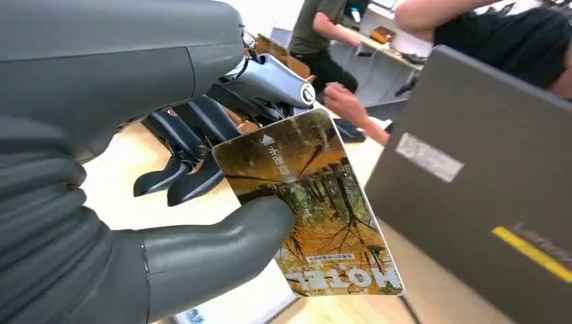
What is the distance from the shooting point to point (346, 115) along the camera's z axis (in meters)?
0.721

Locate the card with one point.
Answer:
[317, 210]

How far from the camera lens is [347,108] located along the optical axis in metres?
0.719
